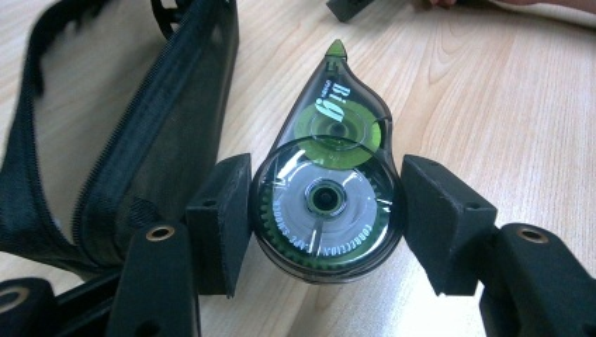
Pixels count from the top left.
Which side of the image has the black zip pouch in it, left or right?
Left.
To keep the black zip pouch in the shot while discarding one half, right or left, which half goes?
Right.
